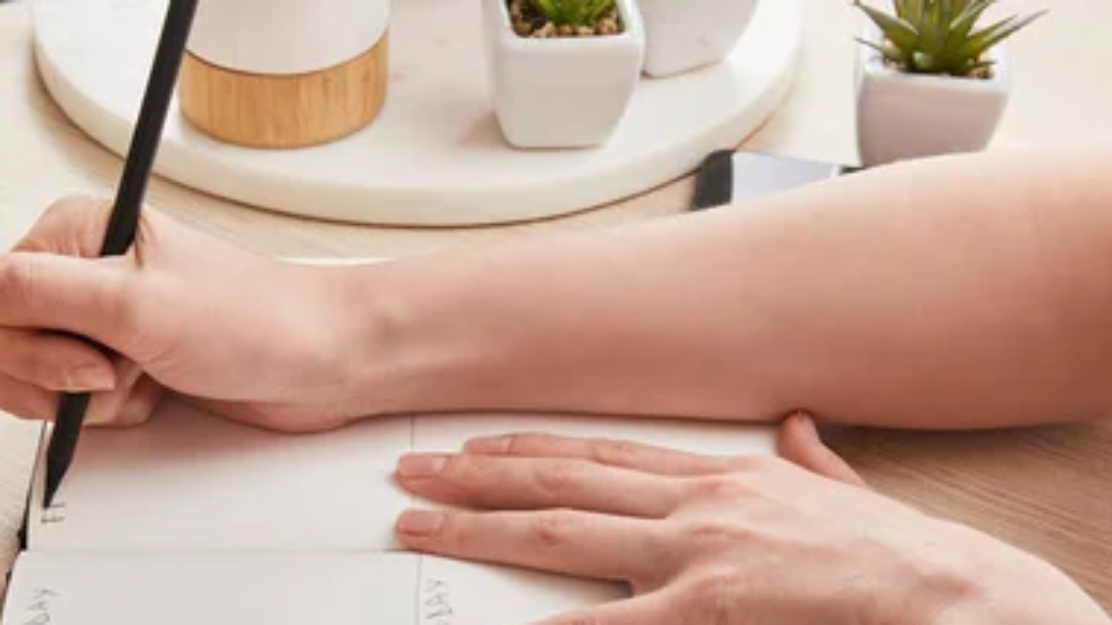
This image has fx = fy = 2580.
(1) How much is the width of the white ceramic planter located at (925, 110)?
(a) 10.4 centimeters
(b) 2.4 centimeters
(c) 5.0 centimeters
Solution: c
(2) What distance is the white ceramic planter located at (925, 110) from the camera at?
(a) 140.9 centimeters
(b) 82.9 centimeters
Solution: b
